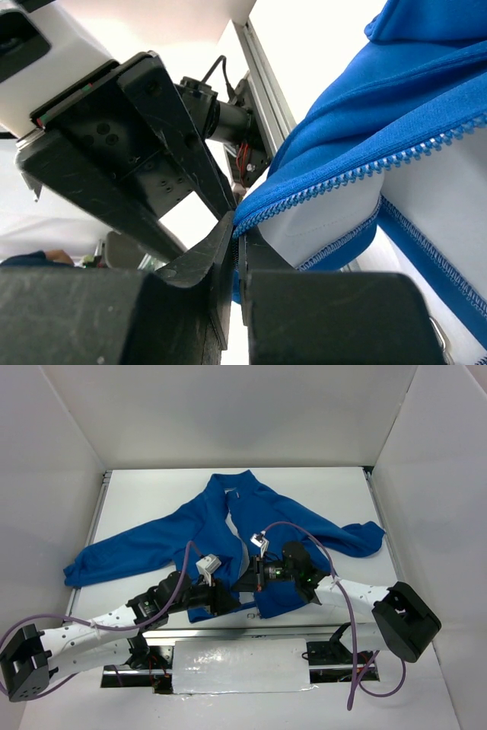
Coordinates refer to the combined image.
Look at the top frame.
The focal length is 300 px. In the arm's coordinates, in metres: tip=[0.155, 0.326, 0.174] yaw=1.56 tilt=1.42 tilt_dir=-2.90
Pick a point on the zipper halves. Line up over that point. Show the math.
Zipper halves: at (396, 160)
Where the gripper would land: (299, 229)
Gap right in the picture: about 0.078 m
Gap up in the picture: about 0.003 m
Picture right, in the arm's axes = (cos(yaw), sin(yaw)) = (cos(1.56), sin(1.56)) = (0.011, 1.000)
Picture up, in the arm's axes = (-sin(yaw), cos(yaw)) = (-1.000, 0.011)
Move = gap right * picture right + gap up * picture up = 0.078 * (0.011, 1.000) + 0.003 * (-1.000, 0.011) = (-0.002, 0.078) m
New position = tip + move = (0.155, 0.326) + (-0.002, 0.078) = (0.153, 0.404) m
Length of the move = sqrt((-0.002)^2 + 0.078^2) = 0.078 m
Lined up before the move (within 0.02 m)? 0.078 >= 0.02, so no
